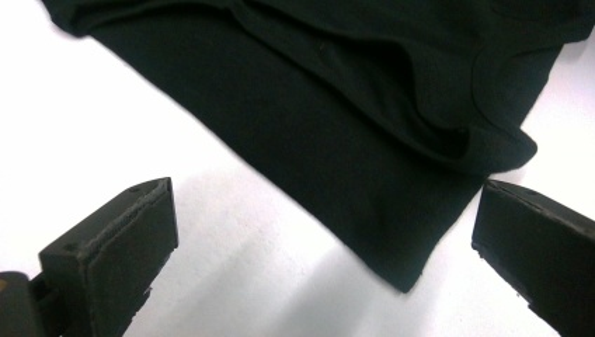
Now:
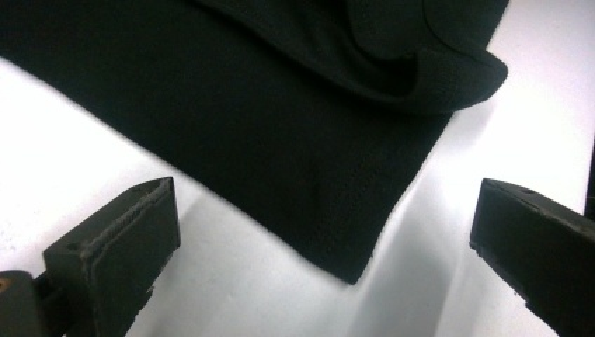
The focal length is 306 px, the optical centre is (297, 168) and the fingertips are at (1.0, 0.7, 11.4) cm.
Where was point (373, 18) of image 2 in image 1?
[432, 93]
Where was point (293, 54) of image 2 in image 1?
[370, 113]
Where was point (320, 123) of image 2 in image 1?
[386, 169]
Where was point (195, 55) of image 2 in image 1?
[295, 105]
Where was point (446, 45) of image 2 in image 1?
[489, 122]
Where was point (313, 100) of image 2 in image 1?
[382, 150]
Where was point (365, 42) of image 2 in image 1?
[425, 111]
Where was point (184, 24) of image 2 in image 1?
[288, 81]
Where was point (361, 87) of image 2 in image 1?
[421, 146]
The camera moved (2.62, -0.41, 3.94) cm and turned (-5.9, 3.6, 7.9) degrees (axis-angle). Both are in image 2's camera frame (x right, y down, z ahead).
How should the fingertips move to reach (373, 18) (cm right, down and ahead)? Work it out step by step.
Same point in image 1: (432, 93)
Lens distortion: small
Corrected for the turn = (432, 93) rotated by (5.9, -3.6, -7.9) degrees = (400, 44)
Parallax in x = 400 - 373 = 27 px
Pixels from centre = 400 - 297 = 103 px
Depth = (focal length × move right - pixels from centre × move ahead) / parallax = (306 × 2.62 - 103 × 3.94) / 27 = (801.72 - 405.82) / 27 = 395.9 / 27 = 14.7 cm
Right of the camera = (x - centre x) × depth / focal length = (373 - 297) × 14.7 / 306 = 3.7 cm
Down from the camera = (y - centre y) × depth / focal length = (18 - 168) × 14.7 / 306 = -7.2 cm
From the fingertips = (right, down, depth) - fingertips = (3.7, -7.2, 14.7) - (1.0, 0.7, 11.4) = (2.7, -7.9, 3.3) cm
Is that point where the fingertips would close? no
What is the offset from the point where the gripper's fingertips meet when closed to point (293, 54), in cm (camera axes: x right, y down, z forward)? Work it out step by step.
Same point in image 1: (370, 113)
Lens distortion: small
Corrected for the turn = (370, 113) rotated by (5.9, -3.6, -7.9) degrees = (341, 72)
Parallax in x = 341 - 293 = 48 px
Pixels from centre = 341 - 297 = 44 px
Depth = (focal length × move right - pixels from centre × move ahead) / parallax = (306 × 2.62 - 44 × 3.94) / 48 = (801.72 - 173.36) / 48 = 628.36 / 48 = 13.1 cm
Right of the camera = (x - centre x) × depth / focal length = (293 - 297) × 13.1 / 306 = -0.2 cm
Down from the camera = (y - centre y) × depth / focal length = (54 - 168) × 13.1 / 306 = -4.9 cm
From the fingertips = (right, down, depth) - fingertips = (-0.2, -4.9, 13.1) - (1.0, 0.7, 11.4) = (-1.2, -5.6, 1.7) cm
Is that point where the fingertips would close? no
